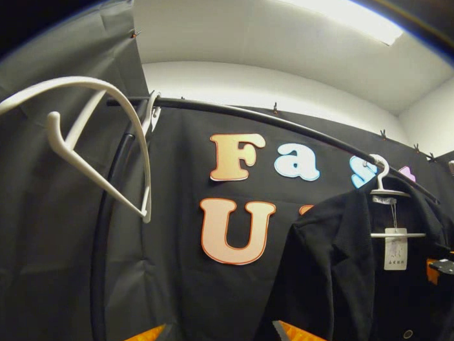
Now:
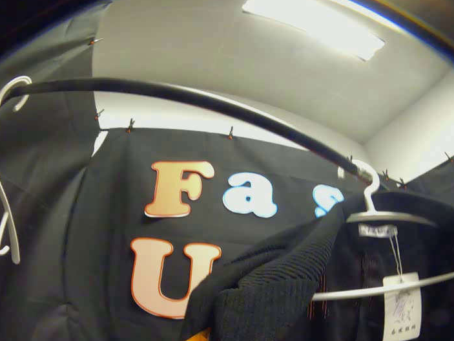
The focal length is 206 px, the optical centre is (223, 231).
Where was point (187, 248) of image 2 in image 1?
[248, 206]
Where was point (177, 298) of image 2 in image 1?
[240, 247]
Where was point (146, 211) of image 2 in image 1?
[212, 176]
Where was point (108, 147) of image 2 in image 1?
[166, 123]
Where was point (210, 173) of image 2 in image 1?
[262, 144]
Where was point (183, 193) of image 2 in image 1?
[241, 160]
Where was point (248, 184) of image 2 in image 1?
[294, 153]
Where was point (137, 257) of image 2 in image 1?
[206, 214]
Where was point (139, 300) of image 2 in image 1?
[208, 251]
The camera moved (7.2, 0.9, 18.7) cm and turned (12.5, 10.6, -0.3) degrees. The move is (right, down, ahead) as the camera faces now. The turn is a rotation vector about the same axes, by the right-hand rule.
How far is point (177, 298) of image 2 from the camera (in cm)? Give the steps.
Match in image 1: (240, 247)
Lens distortion: too large to triangulate
Estimated depth ≈ 71.2 cm
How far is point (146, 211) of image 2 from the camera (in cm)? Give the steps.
Match in image 1: (212, 176)
Lens distortion: too large to triangulate
Estimated depth ≈ 80.3 cm
